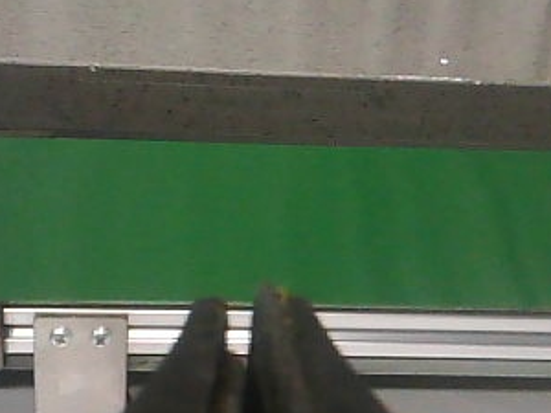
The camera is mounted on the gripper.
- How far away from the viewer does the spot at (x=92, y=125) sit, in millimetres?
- 503 millimetres.
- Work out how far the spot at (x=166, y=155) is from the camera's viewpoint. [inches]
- 17.6 inches.
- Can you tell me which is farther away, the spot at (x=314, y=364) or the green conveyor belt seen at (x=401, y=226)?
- The green conveyor belt seen at (x=401, y=226).
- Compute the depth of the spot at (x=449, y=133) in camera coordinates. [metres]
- 0.526 metres.
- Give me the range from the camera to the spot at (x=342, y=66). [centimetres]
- 51.8 centimetres.
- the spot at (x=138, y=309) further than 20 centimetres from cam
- Yes.
